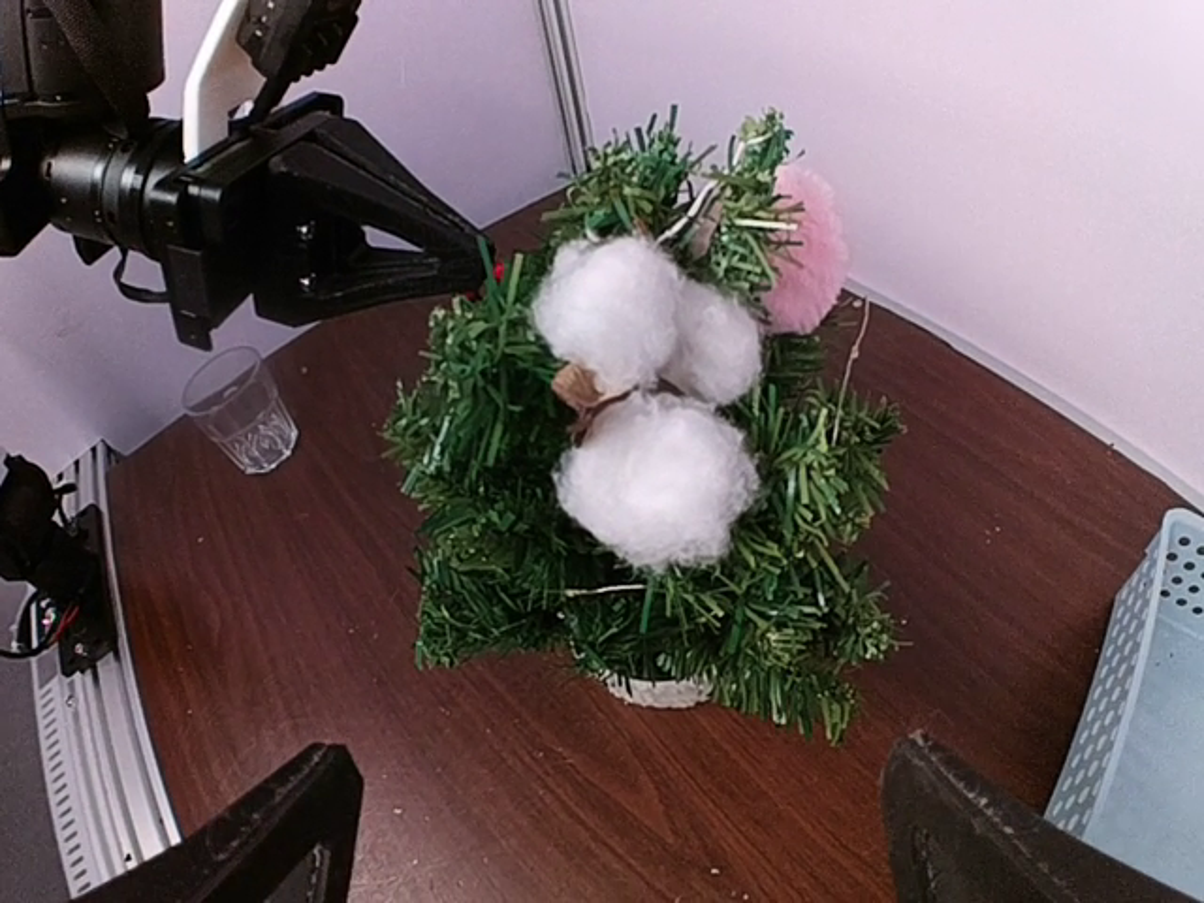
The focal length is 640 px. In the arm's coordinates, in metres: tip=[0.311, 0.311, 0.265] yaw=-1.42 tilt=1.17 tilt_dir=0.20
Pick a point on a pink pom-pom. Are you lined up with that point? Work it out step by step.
Pink pom-pom: at (813, 268)
Spot straight below the gripper: (686, 886)
Error right in the image ≈ 0.063 m
Error up in the image ≈ 0.147 m
Image right, in the arm's axes = (cos(yaw), sin(yaw)) = (cos(-1.42), sin(-1.42)) = (0.150, -0.989)
Image up, in the arm's axes = (-sin(yaw), cos(yaw)) = (0.989, 0.150)
Move = error right × image right + error up × image up = 0.063 × (0.150, -0.989) + 0.147 × (0.989, 0.150) = (0.155, -0.040) m
Goal = tip + move = (0.311, 0.311) + (0.155, -0.040) = (0.466, 0.271) m
Distance to move = √(0.155² + (-0.040)²) = 0.160 m
Lined up (within 0.02 m)? 0.160 ≥ 0.02, so no
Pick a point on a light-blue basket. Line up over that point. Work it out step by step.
Light-blue basket: at (1152, 640)
Spot straight below the gripper: (686, 886)
Error right in the image ≈ 0.249 m
Error up in the image ≈ 0.062 m
Image right, in the arm's axes = (cos(yaw), sin(yaw)) = (cos(-1.42), sin(-1.42)) = (0.150, -0.989)
Image up, in the arm's axes = (-sin(yaw), cos(yaw)) = (0.989, 0.150)
Move = error right × image right + error up × image up = 0.249 × (0.150, -0.989) + 0.062 × (0.989, 0.150) = (0.099, -0.237) m
Goal = tip + move = (0.311, 0.311) + (0.099, -0.237) = (0.410, 0.074) m
Distance to move = √(0.099² + (-0.237)²) = 0.257 m
Lined up already (within 0.02 m)? 0.257 ≥ 0.02, so no
